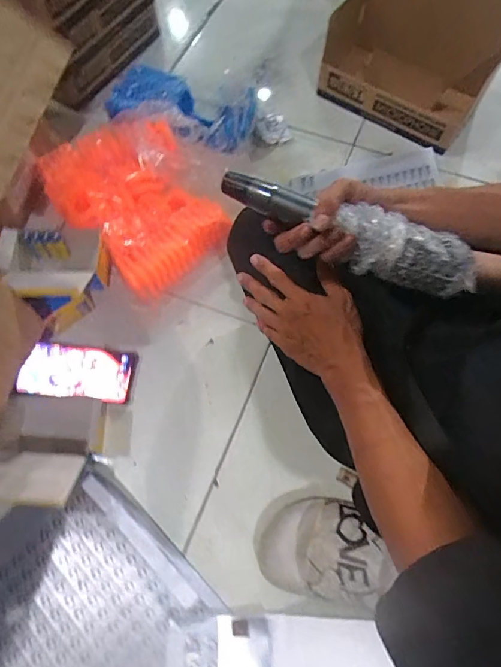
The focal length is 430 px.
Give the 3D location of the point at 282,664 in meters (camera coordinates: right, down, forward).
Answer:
(0.035, 0.362, 0.467)

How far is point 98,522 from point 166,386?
0.190 meters

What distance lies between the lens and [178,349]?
2.058 feet

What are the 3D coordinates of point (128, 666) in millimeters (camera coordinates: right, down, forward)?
(-136, 372, 476)

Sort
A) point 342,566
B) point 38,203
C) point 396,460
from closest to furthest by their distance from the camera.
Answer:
point 396,460 → point 342,566 → point 38,203

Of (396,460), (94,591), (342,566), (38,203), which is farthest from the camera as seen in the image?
(38,203)

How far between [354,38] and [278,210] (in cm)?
62.7

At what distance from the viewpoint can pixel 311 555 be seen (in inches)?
18.55

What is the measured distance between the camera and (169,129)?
68.8cm

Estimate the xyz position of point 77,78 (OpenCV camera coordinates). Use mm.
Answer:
(-318, -467, 782)

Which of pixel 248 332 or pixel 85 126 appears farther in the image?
pixel 85 126

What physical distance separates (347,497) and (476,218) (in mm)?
353

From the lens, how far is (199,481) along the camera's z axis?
1.867 ft

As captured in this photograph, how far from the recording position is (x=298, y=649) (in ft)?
1.539

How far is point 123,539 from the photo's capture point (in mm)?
529

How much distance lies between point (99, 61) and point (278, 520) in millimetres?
858

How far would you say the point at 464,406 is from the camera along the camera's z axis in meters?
0.399

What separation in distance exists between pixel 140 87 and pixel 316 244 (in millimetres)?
531

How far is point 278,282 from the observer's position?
1.626 ft

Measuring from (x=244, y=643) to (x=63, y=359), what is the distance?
424mm

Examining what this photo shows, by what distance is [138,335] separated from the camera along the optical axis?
628 millimetres

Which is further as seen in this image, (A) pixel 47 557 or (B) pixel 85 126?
(B) pixel 85 126
